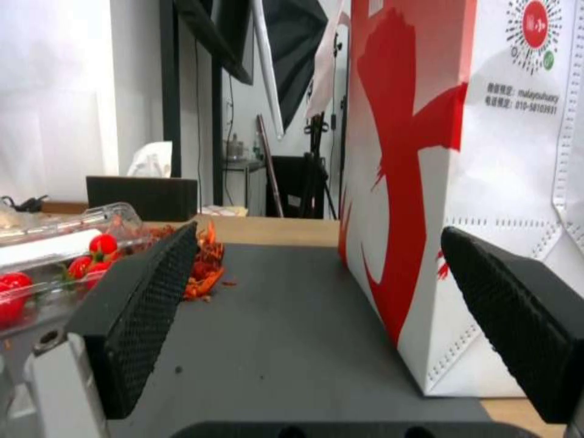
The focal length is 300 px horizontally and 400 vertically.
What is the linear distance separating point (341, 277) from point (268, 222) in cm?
34.3

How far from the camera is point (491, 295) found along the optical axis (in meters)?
0.095

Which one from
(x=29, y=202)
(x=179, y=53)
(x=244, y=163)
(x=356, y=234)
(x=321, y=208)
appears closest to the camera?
(x=356, y=234)

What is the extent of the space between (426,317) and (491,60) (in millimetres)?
130

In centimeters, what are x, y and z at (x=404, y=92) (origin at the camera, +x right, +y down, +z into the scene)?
(8.7, -7.4, 22.8)

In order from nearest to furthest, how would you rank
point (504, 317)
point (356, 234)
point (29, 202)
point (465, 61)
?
point (504, 317) < point (465, 61) < point (356, 234) < point (29, 202)

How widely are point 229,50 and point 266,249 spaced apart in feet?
2.749

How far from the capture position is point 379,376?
8.77 inches

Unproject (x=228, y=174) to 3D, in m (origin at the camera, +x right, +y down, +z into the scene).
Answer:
(-0.402, -0.206, 1.835)

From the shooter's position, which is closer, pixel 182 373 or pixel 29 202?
pixel 182 373

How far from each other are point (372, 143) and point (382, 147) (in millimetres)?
24

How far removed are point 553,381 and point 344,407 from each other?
14.1 cm

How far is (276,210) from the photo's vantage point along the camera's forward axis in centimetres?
268.8

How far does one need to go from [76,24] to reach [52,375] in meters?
0.916

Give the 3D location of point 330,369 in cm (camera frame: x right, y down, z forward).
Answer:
(2.9, 8.9, 22.9)

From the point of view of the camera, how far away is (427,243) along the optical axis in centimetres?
20.3

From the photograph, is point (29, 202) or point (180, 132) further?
point (180, 132)

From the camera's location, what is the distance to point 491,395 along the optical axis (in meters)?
0.203

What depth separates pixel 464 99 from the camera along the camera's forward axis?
180 millimetres

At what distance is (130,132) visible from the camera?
840 millimetres

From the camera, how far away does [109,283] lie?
84mm

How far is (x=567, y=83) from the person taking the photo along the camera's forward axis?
19.1 centimetres

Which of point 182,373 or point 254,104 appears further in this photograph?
point 254,104
